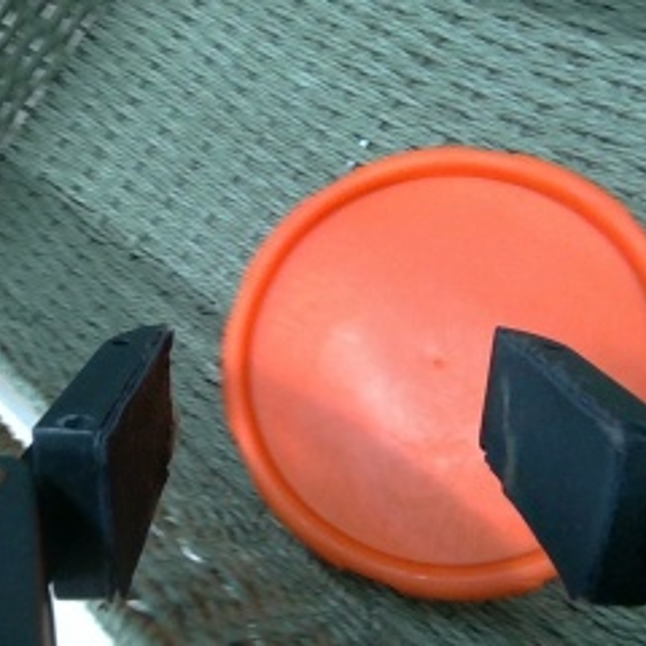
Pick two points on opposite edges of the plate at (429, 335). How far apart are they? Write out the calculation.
True size ~ 14.6 cm
Edge pixels: (296, 531), (604, 193)
Size in pixels = sqrt((604 - 296)**2 + (531 - 193)**2) = 457 px
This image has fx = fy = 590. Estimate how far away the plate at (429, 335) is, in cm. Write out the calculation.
Distance = focal length * true size / size in pixels = 590 * 14.6 / 457 = 18.8 cm
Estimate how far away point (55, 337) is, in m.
0.280
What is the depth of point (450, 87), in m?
0.237
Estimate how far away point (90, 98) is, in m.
0.315
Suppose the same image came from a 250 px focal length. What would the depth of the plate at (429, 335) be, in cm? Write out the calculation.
Distance = focal length * true size / size in pixels = 250 * 14.6 / 457 = 8.0 cm
